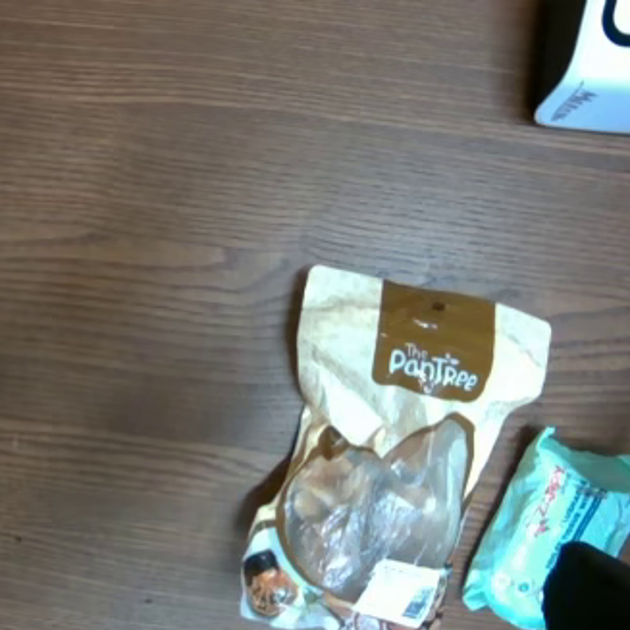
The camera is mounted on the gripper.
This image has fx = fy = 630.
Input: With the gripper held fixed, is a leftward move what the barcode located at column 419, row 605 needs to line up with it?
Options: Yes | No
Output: Yes
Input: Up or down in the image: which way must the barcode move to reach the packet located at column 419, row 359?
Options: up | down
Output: up
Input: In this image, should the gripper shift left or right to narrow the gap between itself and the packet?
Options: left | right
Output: right
